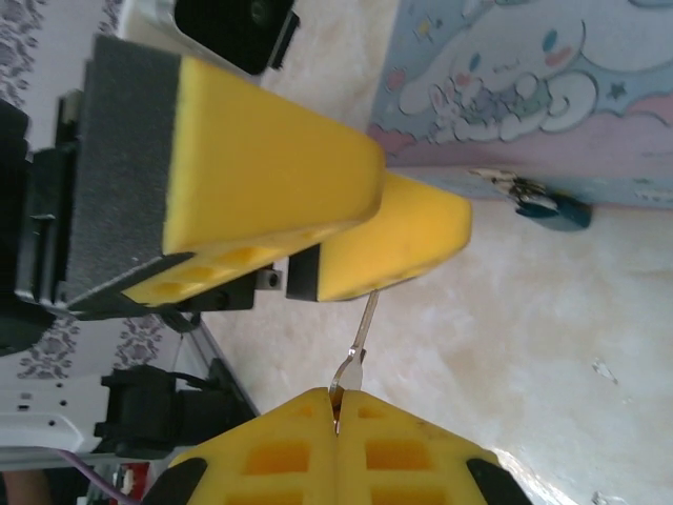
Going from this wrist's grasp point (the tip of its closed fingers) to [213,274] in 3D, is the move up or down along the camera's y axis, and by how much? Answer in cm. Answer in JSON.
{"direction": "up", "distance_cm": 3.2}

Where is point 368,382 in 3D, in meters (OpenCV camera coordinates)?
(0.024, 0.094, 0.309)

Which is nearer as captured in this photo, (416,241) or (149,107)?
(149,107)

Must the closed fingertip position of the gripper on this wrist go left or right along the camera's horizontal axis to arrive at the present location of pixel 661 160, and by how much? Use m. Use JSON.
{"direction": "right", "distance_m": 0.090}

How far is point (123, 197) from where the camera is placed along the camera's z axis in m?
0.075

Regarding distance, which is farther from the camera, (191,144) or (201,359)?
(201,359)

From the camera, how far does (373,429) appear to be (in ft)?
0.239

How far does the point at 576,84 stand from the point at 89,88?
144mm

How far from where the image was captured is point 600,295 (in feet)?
0.617

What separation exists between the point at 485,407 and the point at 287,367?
233 millimetres

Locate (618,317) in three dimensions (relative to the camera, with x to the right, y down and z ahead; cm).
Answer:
(12.4, 2.6, 18.0)

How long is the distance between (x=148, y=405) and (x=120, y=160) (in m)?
0.411

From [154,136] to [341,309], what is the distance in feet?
0.973

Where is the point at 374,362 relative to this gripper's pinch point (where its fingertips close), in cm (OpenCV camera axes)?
(2.8, 4.3, 21.4)

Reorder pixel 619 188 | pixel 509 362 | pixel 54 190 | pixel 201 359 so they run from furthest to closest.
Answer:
pixel 201 359 > pixel 509 362 > pixel 619 188 > pixel 54 190

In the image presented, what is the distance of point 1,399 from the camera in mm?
356

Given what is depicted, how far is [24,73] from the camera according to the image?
1.890 feet

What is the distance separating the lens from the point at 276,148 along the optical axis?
71mm

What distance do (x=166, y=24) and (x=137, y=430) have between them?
389mm

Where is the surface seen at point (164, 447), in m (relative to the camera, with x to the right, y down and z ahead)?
(-0.177, 0.197, 0.423)

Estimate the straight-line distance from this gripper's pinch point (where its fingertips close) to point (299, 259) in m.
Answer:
0.081

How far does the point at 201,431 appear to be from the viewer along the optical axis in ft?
1.474

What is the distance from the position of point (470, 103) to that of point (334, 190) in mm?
129

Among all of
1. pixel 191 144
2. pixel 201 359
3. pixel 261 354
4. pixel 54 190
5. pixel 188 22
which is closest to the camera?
pixel 191 144

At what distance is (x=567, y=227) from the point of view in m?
0.200

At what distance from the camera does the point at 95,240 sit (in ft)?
0.258

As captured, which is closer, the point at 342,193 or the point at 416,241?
the point at 342,193
